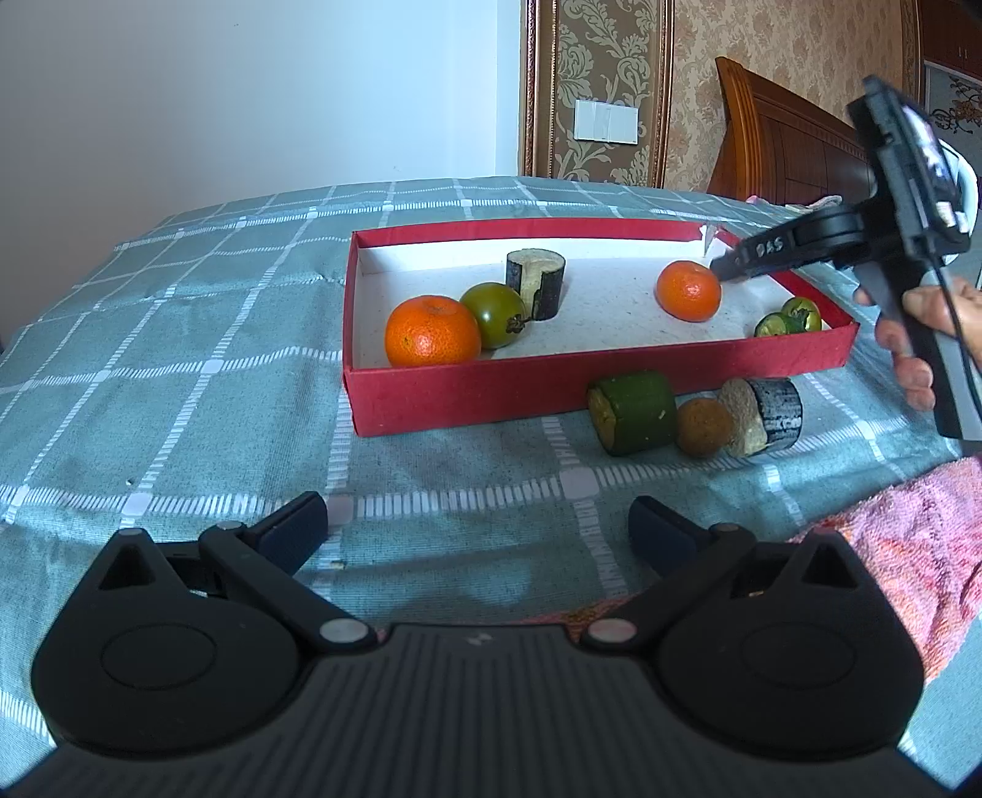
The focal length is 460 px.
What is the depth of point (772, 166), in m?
0.995
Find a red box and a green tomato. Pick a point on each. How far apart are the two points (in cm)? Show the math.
Red box: pixel (491, 393), depth ≈ 18.2 cm
Green tomato: pixel (496, 313), depth ≈ 22.0 cm
Offset in the image plane ≈ 3.8 cm
Depth offset = 22.0 − 18.2 = 3.8 cm
Total distance = √(offset in the image plane² + depth offset²) = √(3.8² + 3.8²) = 5.4 cm
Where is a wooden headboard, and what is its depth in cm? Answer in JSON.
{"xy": [792, 142], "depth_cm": 101.2}
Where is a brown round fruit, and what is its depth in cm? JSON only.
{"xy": [704, 428], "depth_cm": 16.8}
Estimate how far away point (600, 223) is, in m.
0.347
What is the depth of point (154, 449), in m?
0.174
